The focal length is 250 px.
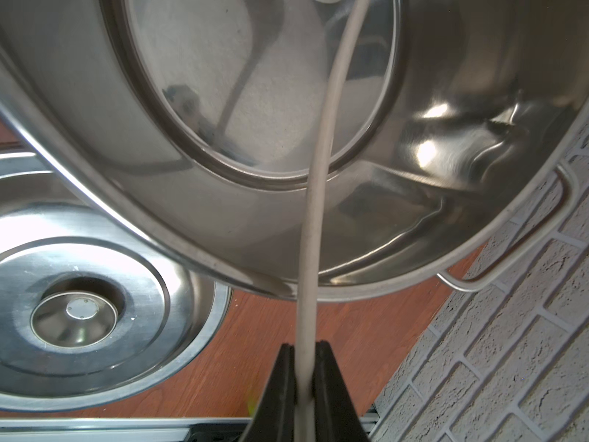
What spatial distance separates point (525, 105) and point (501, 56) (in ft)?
0.124

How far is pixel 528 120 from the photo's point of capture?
0.468ft

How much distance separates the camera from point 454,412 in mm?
440

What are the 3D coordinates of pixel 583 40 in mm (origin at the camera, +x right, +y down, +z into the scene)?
(154, -89, 122)

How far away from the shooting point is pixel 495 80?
0.526ft

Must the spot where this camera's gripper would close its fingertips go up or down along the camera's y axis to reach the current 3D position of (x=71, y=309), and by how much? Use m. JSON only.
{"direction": "down", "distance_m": 0.021}

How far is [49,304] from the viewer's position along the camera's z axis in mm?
218

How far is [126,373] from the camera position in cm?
27.5

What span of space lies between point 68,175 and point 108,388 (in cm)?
30.5

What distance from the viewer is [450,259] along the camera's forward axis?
130 mm

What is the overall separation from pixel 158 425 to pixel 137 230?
37.9cm

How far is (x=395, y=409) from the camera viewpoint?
1.736 feet

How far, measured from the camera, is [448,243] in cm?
13.7

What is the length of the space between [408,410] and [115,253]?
591 mm

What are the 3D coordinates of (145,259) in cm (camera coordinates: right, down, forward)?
(-13.6, 3.3, 23.7)

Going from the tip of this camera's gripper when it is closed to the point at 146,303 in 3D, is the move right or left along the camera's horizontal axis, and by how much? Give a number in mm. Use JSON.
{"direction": "left", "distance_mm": 149}

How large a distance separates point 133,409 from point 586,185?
748 mm

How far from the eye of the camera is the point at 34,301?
0.215 m

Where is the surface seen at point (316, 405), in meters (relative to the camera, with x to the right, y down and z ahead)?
(0.006, 0.049, 0.071)

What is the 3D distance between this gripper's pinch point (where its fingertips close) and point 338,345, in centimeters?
34.6

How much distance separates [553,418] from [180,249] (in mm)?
552

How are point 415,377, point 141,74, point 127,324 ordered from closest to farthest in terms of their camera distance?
1. point 141,74
2. point 127,324
3. point 415,377

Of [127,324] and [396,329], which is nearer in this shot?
[127,324]

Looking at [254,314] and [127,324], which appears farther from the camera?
[254,314]

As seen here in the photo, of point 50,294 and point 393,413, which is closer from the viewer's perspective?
point 50,294

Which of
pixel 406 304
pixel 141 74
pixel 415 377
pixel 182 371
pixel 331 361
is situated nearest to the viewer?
pixel 331 361

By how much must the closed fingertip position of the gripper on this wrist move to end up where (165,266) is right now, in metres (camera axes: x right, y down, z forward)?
(-0.129, -0.009, 0.151)
